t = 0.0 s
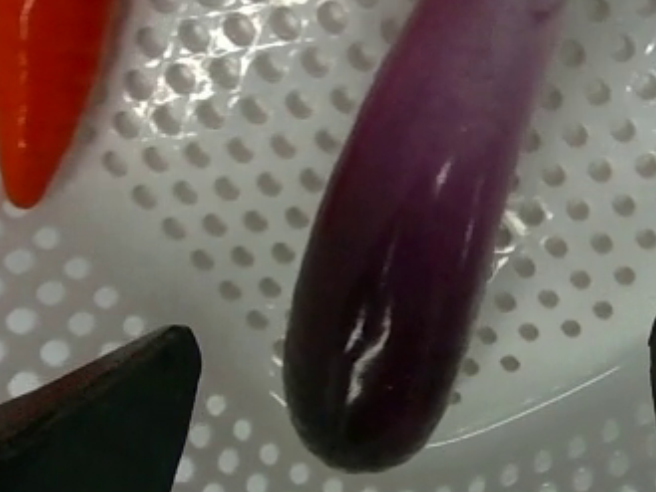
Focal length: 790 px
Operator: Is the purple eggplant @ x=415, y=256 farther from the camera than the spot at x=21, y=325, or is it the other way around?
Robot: the spot at x=21, y=325
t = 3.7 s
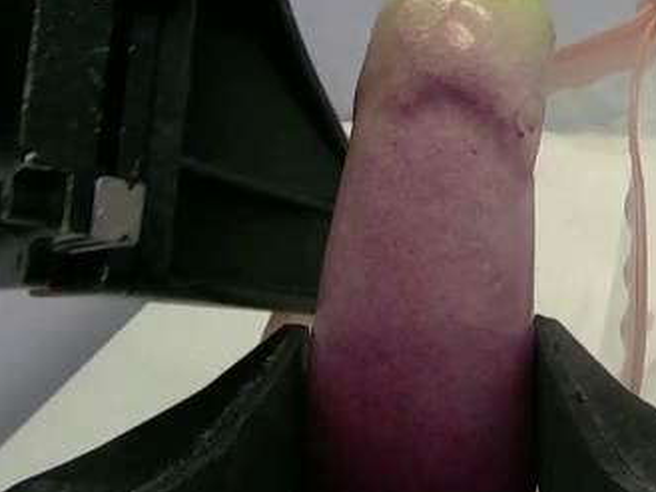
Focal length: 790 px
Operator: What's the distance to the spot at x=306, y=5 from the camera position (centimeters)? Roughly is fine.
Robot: ~71 cm
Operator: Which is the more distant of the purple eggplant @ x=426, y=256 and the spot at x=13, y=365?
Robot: the spot at x=13, y=365
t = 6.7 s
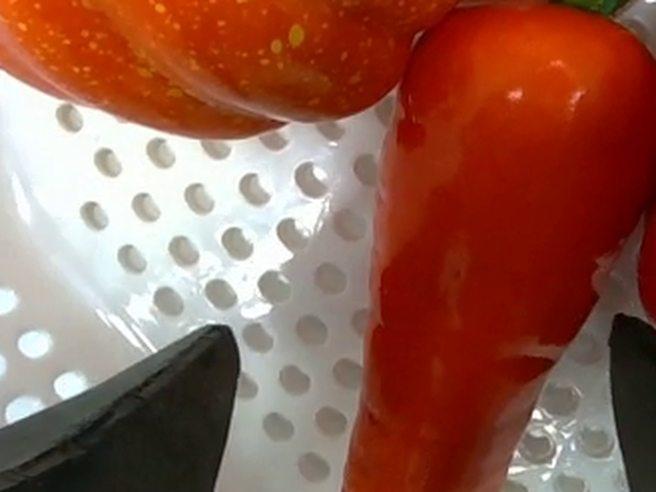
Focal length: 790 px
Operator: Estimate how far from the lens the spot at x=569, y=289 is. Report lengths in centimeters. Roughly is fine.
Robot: ~12 cm
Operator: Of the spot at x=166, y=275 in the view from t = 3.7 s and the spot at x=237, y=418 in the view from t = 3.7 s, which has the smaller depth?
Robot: the spot at x=237, y=418 in the view from t = 3.7 s
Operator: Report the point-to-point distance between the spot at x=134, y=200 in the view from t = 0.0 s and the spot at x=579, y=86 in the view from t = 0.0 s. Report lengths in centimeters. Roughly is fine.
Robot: ~12 cm
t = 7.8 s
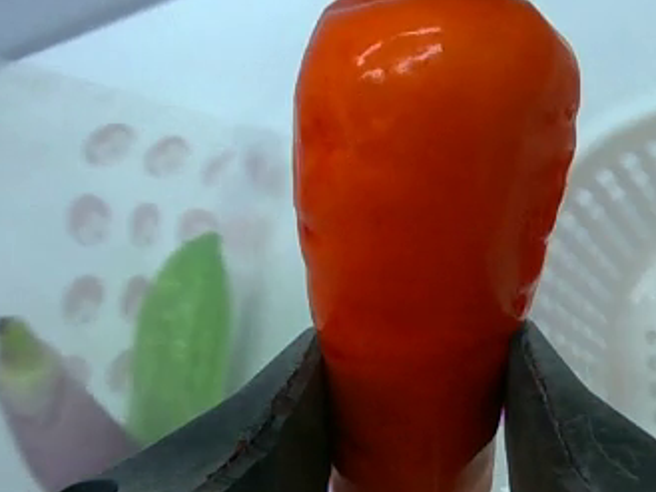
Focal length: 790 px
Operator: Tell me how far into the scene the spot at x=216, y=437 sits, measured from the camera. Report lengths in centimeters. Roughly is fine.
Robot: ~9 cm
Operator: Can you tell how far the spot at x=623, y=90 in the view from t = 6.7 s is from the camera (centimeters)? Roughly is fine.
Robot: ~10 cm
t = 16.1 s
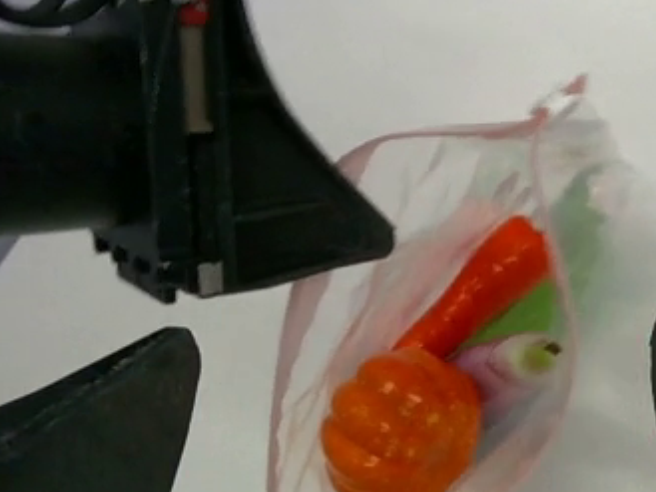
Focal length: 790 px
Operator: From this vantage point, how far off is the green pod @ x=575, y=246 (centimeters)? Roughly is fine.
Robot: ~50 cm
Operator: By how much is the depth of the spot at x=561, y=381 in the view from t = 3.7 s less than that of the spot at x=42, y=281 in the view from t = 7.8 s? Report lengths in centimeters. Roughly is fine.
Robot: 51 cm
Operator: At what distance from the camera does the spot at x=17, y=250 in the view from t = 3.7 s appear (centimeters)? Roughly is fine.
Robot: ~14 cm
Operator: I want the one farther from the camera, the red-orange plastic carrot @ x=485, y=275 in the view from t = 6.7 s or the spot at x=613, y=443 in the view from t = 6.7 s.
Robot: the spot at x=613, y=443 in the view from t = 6.7 s
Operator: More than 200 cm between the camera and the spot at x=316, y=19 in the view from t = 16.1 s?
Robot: no
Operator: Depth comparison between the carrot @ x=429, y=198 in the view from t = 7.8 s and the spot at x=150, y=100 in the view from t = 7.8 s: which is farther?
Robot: the spot at x=150, y=100 in the view from t = 7.8 s
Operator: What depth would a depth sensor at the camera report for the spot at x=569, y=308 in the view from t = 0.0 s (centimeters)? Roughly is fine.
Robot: ~21 cm
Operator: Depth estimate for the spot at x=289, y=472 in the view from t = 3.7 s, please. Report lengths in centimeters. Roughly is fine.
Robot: ~13 cm
